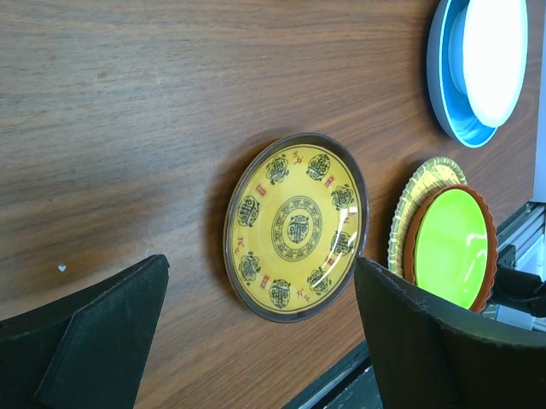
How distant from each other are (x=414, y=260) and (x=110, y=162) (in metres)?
0.293

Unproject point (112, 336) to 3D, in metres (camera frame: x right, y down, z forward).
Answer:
(-0.049, 0.038, 0.097)

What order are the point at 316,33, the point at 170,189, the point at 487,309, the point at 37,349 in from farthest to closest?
the point at 487,309
the point at 316,33
the point at 170,189
the point at 37,349

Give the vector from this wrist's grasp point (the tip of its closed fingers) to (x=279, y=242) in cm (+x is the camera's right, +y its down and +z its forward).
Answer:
(0.9, 0.3, 11.6)

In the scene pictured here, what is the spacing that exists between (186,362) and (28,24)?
217mm

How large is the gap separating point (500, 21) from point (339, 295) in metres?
0.393

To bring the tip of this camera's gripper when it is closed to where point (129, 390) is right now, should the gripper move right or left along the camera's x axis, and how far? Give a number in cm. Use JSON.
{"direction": "left", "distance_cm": 4.1}

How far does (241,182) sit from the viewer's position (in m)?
0.219

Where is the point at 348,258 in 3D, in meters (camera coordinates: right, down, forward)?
(0.064, 0.047, 0.307)

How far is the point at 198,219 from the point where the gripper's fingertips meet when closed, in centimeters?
8.9

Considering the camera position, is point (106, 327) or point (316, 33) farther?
point (316, 33)

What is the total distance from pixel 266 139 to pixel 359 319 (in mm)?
221

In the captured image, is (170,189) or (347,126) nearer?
(170,189)

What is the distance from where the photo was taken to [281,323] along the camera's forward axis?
10.31 inches

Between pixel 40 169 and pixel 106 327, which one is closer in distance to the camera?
pixel 106 327

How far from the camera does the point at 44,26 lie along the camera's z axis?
0.160m

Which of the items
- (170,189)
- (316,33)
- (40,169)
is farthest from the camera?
(316,33)

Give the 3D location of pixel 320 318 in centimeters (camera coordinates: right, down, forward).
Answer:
(3.9, 10.5, 31.3)

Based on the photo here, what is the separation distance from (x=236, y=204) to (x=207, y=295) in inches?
2.71

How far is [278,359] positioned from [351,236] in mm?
126

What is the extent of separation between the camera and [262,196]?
24.8cm

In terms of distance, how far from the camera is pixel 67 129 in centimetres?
17.1

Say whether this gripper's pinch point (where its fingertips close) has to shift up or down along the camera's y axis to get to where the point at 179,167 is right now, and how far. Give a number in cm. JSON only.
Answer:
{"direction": "up", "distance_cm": 5.0}

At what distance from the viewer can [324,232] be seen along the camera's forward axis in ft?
0.960

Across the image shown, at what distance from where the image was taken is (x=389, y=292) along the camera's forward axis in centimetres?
10.3

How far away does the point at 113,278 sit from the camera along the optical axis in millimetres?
110

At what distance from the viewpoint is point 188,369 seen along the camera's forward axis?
0.767 ft
